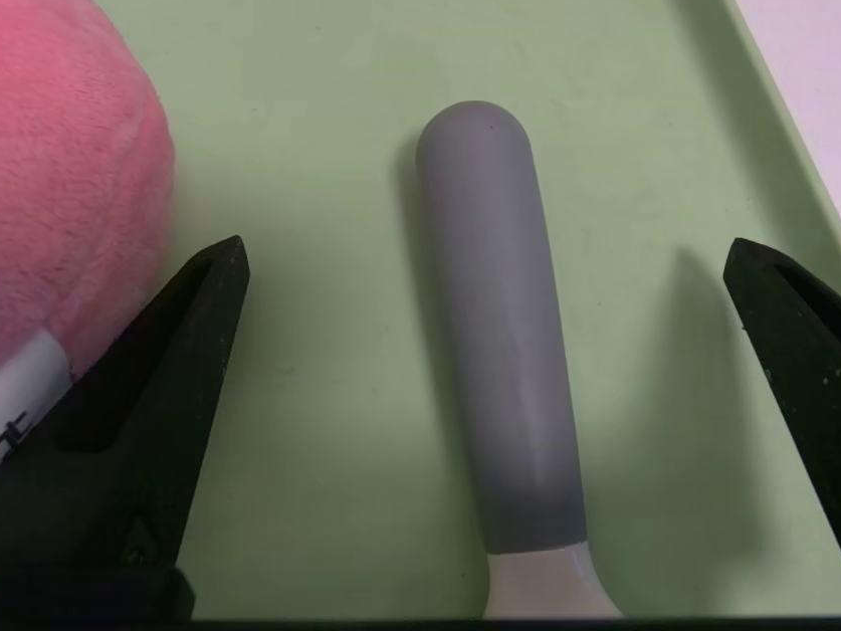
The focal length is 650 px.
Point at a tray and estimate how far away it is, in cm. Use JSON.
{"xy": [316, 59], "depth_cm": 15.8}
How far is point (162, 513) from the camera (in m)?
0.081
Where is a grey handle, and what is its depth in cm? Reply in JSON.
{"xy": [495, 331], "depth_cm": 11.6}
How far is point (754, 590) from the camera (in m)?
0.117
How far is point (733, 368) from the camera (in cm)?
13.1
